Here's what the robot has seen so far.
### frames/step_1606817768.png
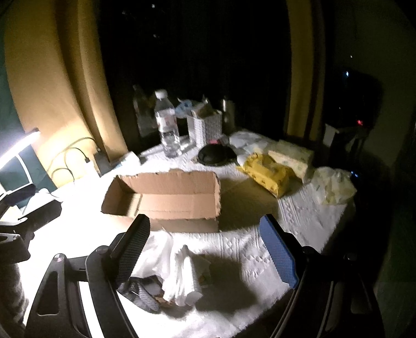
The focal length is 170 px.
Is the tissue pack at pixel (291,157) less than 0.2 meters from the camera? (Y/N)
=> N
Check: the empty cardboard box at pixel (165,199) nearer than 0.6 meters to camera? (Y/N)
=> Y
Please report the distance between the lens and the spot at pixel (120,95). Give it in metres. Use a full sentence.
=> The distance from the camera to the spot at pixel (120,95) is 0.463 meters.
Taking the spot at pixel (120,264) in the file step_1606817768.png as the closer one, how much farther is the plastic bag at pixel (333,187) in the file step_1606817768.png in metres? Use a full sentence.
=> The difference in camera distance, the plastic bag at pixel (333,187) in the file step_1606817768.png minus the spot at pixel (120,264) in the file step_1606817768.png, is 0.284 meters.
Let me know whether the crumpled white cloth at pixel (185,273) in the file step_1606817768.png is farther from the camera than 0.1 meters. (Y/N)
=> Y
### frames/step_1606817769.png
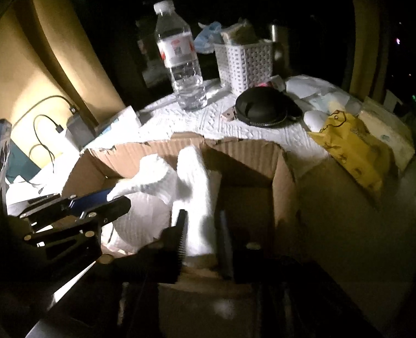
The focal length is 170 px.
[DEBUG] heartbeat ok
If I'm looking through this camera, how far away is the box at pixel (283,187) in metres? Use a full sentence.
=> The camera is separated from the box at pixel (283,187) by 0.139 meters.
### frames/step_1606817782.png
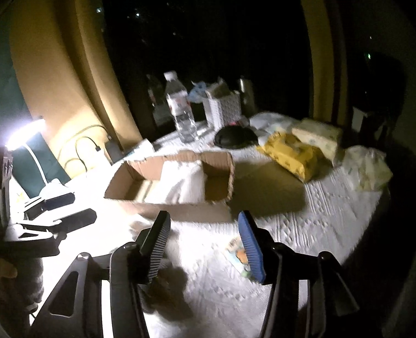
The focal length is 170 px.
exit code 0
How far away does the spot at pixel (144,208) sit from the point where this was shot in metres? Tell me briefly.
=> The spot at pixel (144,208) sits 0.278 meters from the camera.
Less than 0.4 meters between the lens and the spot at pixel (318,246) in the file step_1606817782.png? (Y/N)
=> Y
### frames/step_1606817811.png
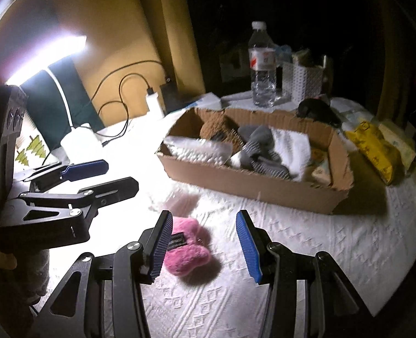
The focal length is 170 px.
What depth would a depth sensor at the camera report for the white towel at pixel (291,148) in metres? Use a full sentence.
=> The depth at the white towel at pixel (291,148) is 0.228 meters.
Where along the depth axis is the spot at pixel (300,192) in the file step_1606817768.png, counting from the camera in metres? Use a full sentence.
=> The distance from the camera to the spot at pixel (300,192) in the file step_1606817768.png is 0.408 meters.
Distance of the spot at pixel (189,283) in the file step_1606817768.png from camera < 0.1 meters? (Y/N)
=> N
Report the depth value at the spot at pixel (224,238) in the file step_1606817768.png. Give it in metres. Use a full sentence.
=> Looking through the camera, the spot at pixel (224,238) in the file step_1606817768.png is about 0.325 meters away.
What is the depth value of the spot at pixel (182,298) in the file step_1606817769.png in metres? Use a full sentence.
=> The photo places the spot at pixel (182,298) in the file step_1606817769.png at a depth of 0.131 meters.
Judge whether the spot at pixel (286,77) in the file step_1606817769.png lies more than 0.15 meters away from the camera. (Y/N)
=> Y
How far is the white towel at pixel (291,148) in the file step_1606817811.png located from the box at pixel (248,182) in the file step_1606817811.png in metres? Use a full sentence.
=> In the real scene, the white towel at pixel (291,148) in the file step_1606817811.png and the box at pixel (248,182) in the file step_1606817811.png are separated by 0.097 meters, point to point.
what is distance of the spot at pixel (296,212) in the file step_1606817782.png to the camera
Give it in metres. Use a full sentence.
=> The spot at pixel (296,212) in the file step_1606817782.png appears at a camera distance of 0.270 meters.
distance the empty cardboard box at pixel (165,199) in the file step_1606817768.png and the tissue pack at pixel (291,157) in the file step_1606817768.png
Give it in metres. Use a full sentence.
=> Between the empty cardboard box at pixel (165,199) in the file step_1606817768.png and the tissue pack at pixel (291,157) in the file step_1606817768.png, the distance is 0.347 meters.
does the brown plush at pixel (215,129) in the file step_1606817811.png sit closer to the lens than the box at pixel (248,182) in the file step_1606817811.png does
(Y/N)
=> N
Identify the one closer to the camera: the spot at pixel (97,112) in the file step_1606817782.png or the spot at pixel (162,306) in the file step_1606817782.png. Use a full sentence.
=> Of the spot at pixel (97,112) in the file step_1606817782.png and the spot at pixel (162,306) in the file step_1606817782.png, nearest the camera position is the spot at pixel (162,306) in the file step_1606817782.png.
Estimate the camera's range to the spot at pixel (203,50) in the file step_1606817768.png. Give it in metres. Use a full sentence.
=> Seen from the camera, the spot at pixel (203,50) in the file step_1606817768.png lies at a depth of 0.538 meters.
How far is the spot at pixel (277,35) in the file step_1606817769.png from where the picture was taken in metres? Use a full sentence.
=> The camera is separated from the spot at pixel (277,35) in the file step_1606817769.png by 0.263 meters.
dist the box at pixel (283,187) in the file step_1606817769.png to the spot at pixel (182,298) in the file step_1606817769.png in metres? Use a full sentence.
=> The real-world distance between the box at pixel (283,187) in the file step_1606817769.png and the spot at pixel (182,298) in the file step_1606817769.png is approximately 0.147 meters.
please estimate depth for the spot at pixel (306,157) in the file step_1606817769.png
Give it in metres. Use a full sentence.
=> The spot at pixel (306,157) in the file step_1606817769.png has a depth from the camera of 0.211 meters.
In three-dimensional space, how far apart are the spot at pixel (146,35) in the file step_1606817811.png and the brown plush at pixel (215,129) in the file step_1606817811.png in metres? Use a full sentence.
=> Measured in 3D, the distance from the spot at pixel (146,35) in the file step_1606817811.png to the brown plush at pixel (215,129) in the file step_1606817811.png is 0.261 meters.
